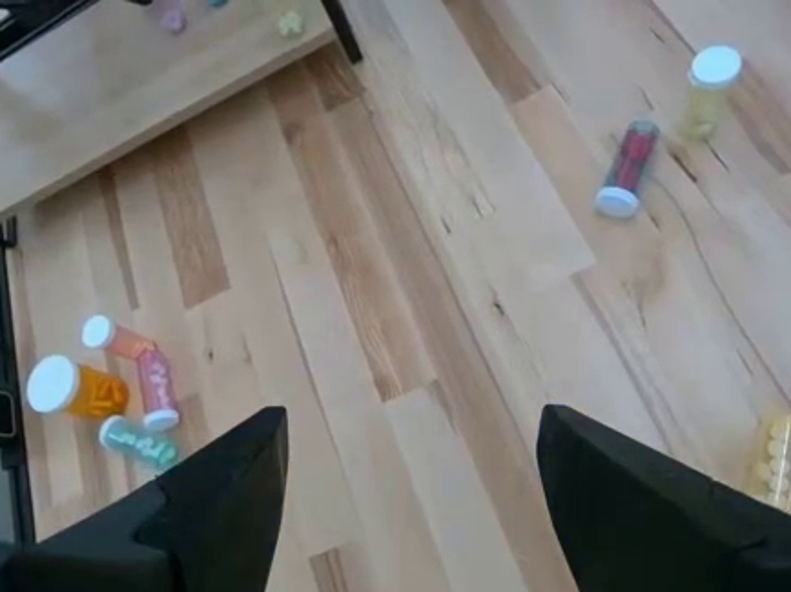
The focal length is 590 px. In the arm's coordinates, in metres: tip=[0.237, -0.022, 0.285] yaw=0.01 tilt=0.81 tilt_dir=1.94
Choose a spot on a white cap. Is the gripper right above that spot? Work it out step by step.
White cap: pixel (51, 388)
Where the gripper would land: (541, 530)
Error right in the picture: about -0.339 m
Error up in the picture: about 0.103 m
Picture right, in the arm's axes = (cos(yaw), sin(yaw)) = (cos(0.01), sin(0.01)) = (1.000, 0.010)
Picture up, in the arm's axes = (-sin(yaw), cos(yaw)) = (-0.010, 1.000)
Move = error right * picture right + error up * picture up = -0.339 * (1.000, 0.010) + 0.103 * (-0.010, 1.000) = (-0.340, 0.100) m
Target = tip + move = (0.237, -0.022) + (-0.340, 0.100) = (-0.103, 0.078) m
Distance to move = sqrt((-0.340)^2 + 0.100^2) = 0.354 m
Lined up (within 0.02 m)? 0.354 >= 0.02, so no
